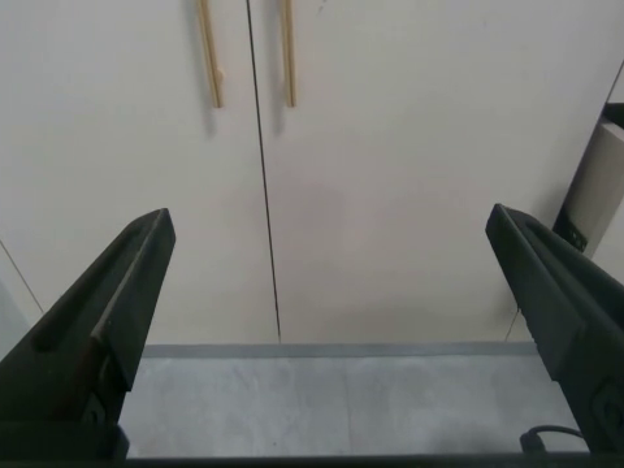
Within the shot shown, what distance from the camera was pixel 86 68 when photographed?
0.456 metres

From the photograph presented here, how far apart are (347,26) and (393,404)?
24.94 inches

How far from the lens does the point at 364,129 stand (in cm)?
51.3

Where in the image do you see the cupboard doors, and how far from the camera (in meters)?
[408,169], 0.549 meters

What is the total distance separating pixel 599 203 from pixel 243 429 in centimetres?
65.3

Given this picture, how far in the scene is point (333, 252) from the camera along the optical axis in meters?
0.631

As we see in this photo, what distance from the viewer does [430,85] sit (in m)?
0.482

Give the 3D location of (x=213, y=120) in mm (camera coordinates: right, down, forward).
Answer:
(-116, -134, 498)

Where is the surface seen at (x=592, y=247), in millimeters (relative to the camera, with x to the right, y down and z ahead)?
(373, 18, 566)

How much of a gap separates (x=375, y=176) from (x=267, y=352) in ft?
1.462

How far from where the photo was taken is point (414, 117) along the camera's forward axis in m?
0.506

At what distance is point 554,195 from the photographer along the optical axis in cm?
58.1

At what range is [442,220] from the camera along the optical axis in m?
0.599

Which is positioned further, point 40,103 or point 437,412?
point 437,412

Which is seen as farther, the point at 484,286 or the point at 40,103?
the point at 484,286

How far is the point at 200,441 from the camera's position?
0.723 m

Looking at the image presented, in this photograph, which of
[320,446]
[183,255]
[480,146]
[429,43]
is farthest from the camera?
[320,446]

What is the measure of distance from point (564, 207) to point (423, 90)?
304mm
